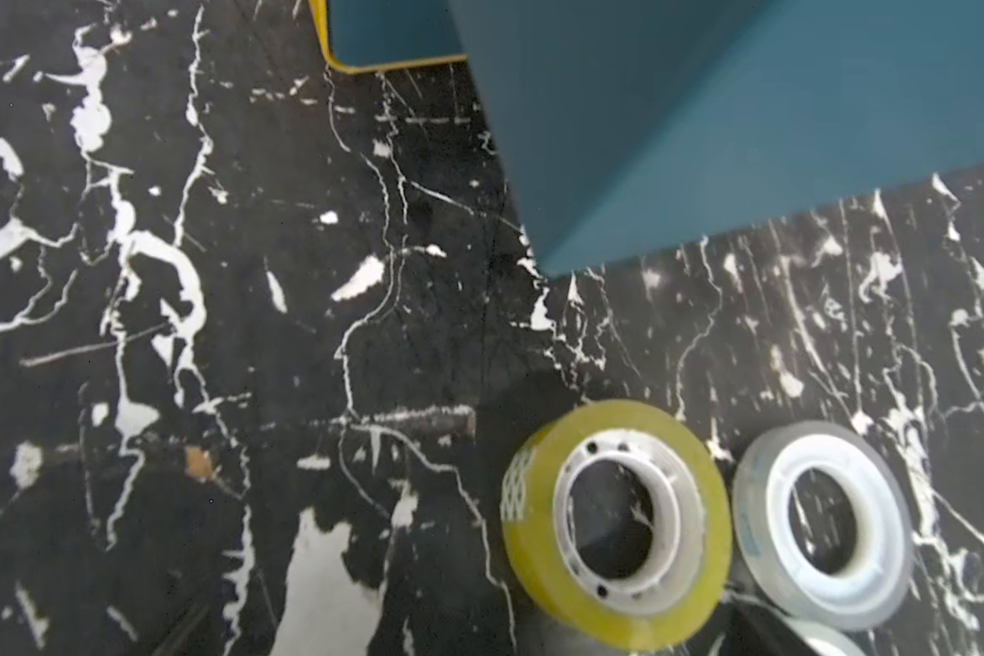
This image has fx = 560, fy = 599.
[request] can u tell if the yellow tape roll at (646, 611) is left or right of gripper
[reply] right
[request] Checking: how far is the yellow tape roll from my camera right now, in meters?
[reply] 0.116 meters
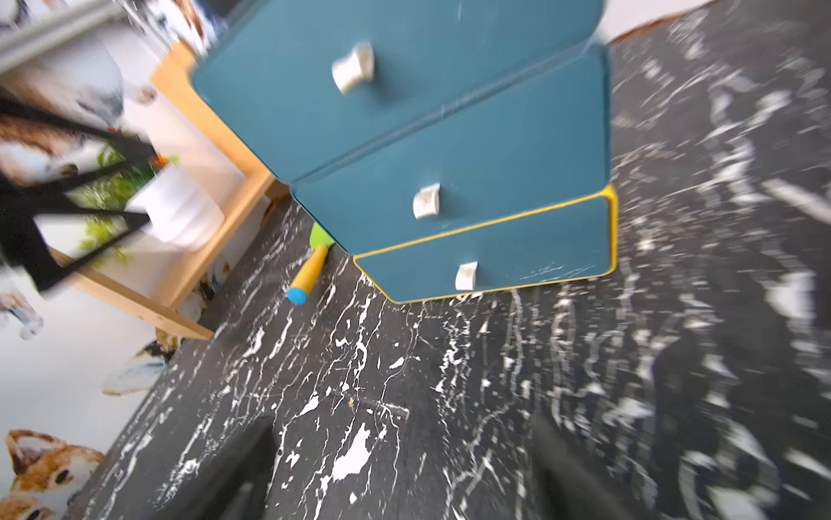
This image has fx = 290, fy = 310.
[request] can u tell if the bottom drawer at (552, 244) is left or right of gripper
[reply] right
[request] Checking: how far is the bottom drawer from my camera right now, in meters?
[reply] 0.197 meters
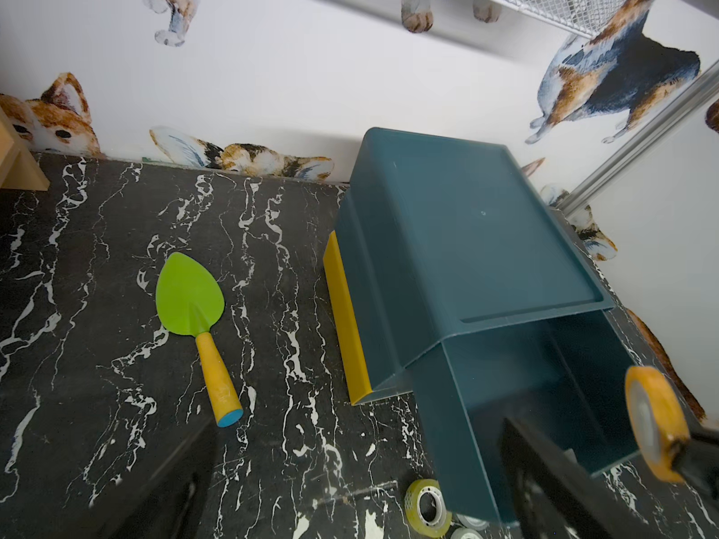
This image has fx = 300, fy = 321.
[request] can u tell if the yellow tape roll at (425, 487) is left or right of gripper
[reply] right
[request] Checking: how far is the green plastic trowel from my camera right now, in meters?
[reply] 0.372 meters
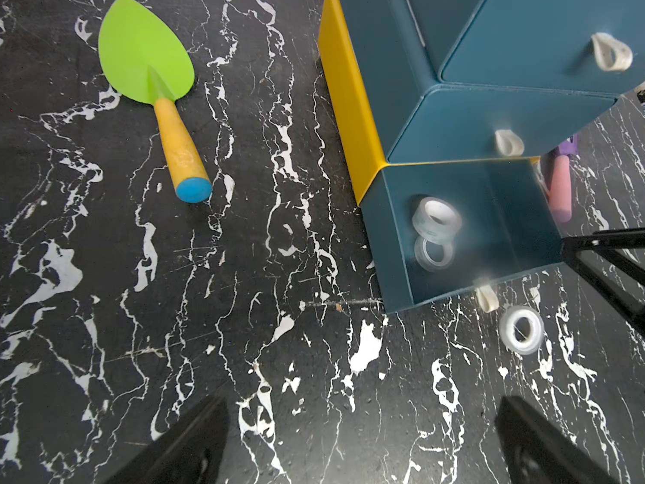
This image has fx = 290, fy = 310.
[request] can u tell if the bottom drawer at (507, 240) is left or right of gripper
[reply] right
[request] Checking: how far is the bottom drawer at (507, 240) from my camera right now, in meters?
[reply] 0.342 meters
